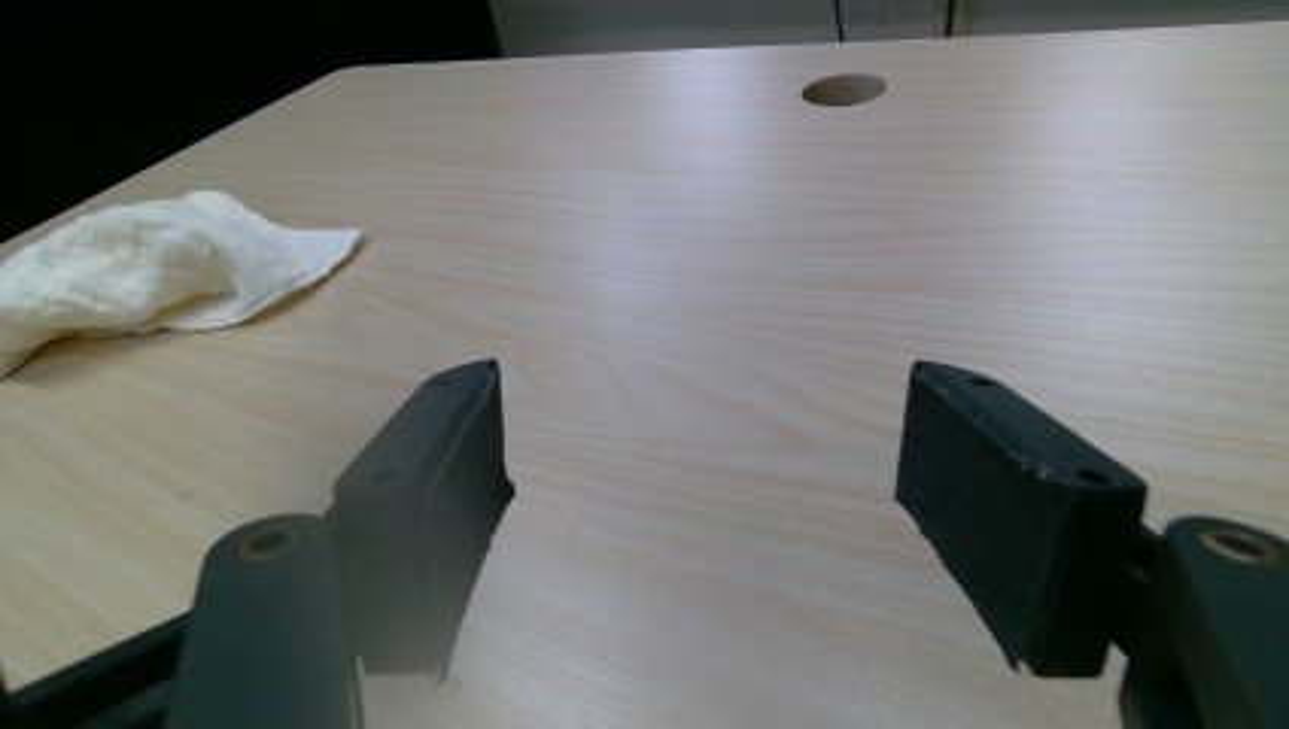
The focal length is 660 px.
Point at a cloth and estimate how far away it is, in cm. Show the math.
Pixel: (153, 274)
Opposite edges: (158, 202), (187, 332)
Size in the image = sqrt((187 - 158)**2 + (332 - 202)**2) = 133 px
Real size ~ 7.0 cm
Distance = focal length * real size / size in the image = 660 * 7.0 / 133 = 34.7 cm
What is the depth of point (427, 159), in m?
0.443
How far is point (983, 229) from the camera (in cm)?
26.4
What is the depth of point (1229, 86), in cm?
30.8
